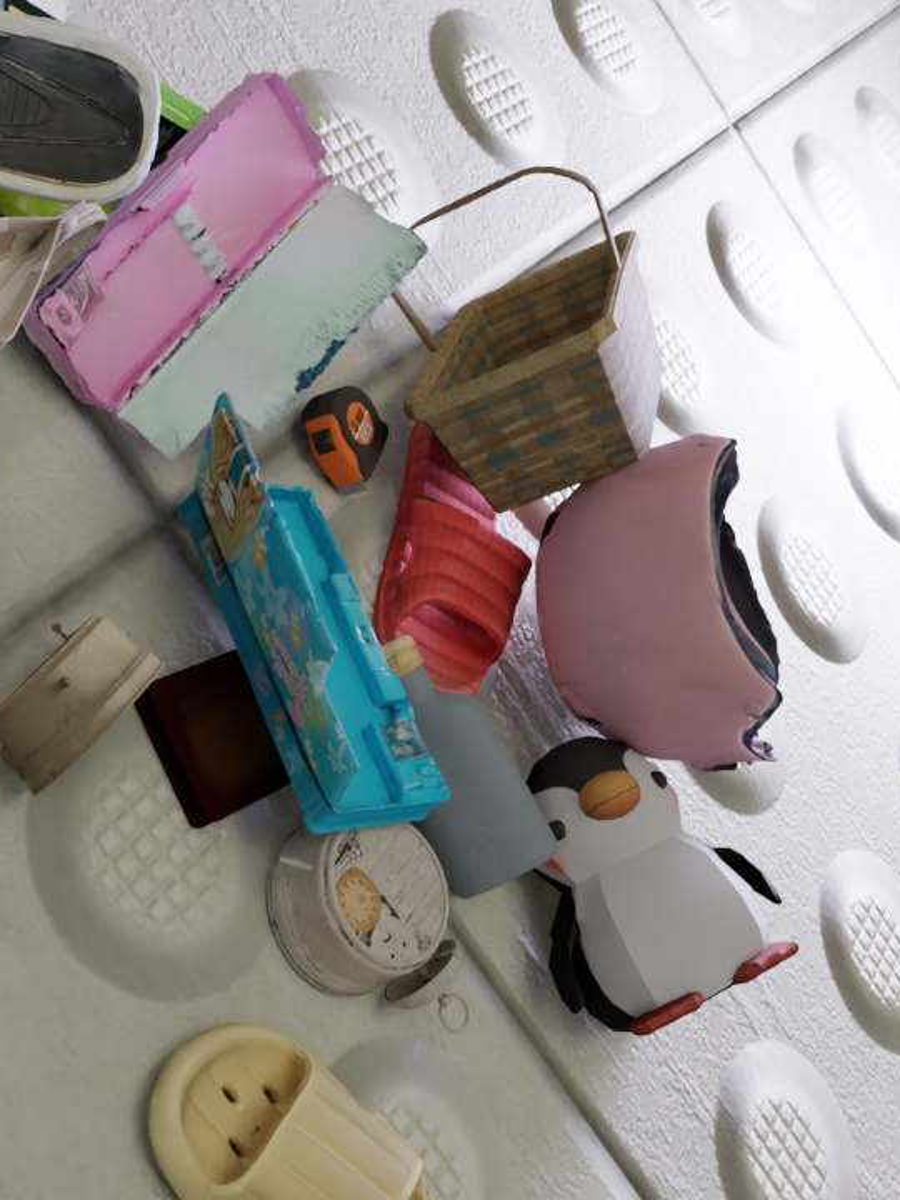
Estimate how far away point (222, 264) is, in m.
0.896
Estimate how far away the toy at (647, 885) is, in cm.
100.2
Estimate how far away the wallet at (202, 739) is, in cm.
88.9
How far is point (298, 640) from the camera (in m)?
0.824
